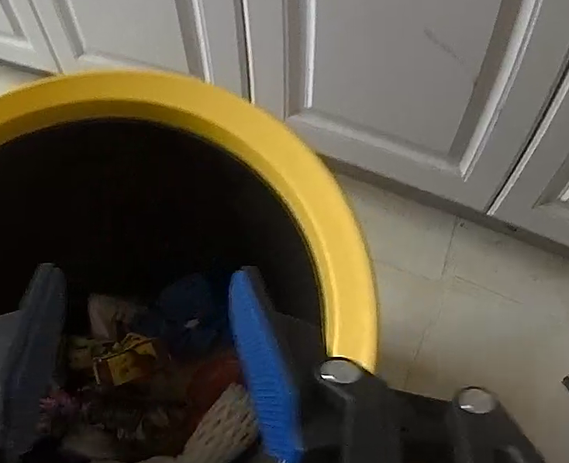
1. How far does the pale tiled floor near 446,266 sit from the spot at 112,53?
A) 64 centimeters
B) 125 centimeters
C) 244 centimeters
A
2. Which of the spot at 210,124 and the spot at 522,280 is at the front, depth-wise?
A) the spot at 522,280
B) the spot at 210,124
B
3. How far is the pale tiled floor near 446,266 from me, looking through this camera?
A) 46 centimeters
B) 73 centimeters
B
4. For the log: distance between the spot at 522,280 and the spot at 386,329?
A) 25 centimeters
B) 15 centimeters
C) 9 centimeters
D) 42 centimeters
A
